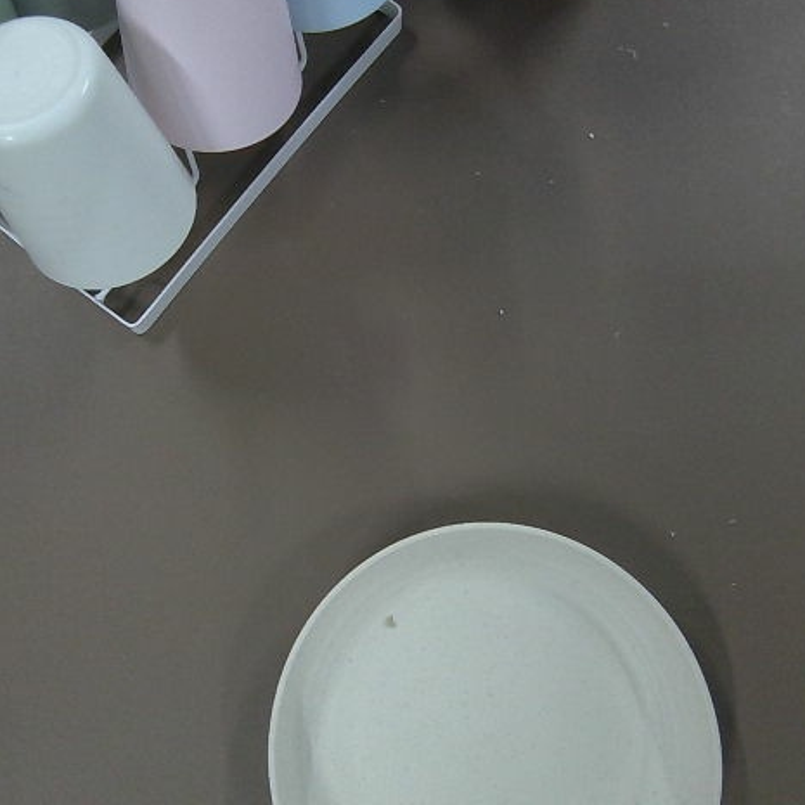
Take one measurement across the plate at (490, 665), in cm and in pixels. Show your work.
Real size ≈ 18.7 cm
Edges: (286, 663), (696, 663)
Apparent size = 696 − 286 = 410 px
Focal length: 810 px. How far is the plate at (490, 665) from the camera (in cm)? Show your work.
Distance from the camera = focal length × real size ÷ apparent size = 810 × 18.7 ÷ 410 = 36.9 cm
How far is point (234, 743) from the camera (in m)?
0.384
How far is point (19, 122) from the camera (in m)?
0.267
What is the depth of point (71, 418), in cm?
41.5
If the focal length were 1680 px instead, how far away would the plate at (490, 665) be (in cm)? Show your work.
Distance from the camera = focal length × real size ÷ apparent size = 1680 × 18.7 ÷ 410 = 76.6 cm
